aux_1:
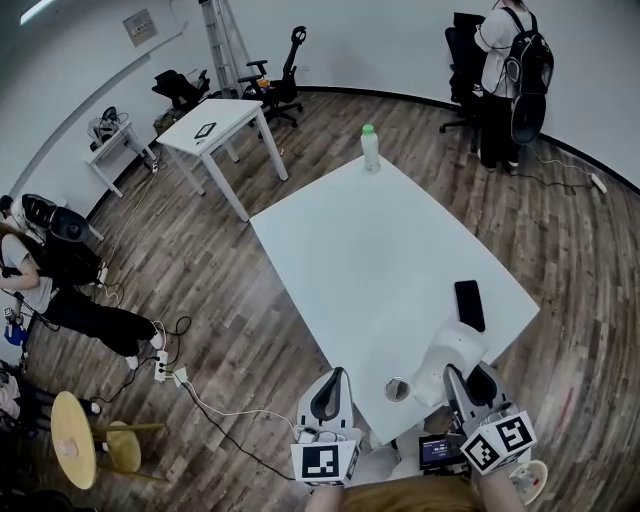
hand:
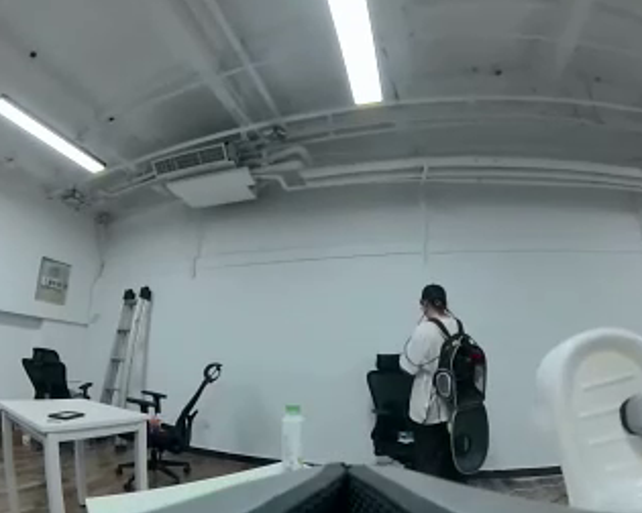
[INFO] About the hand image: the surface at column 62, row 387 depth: 2.4 meters.
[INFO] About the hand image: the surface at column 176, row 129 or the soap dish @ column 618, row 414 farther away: The surface at column 176, row 129.
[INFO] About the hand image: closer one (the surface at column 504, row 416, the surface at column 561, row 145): The surface at column 504, row 416.
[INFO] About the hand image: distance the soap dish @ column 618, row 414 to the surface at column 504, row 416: 3.0 meters.
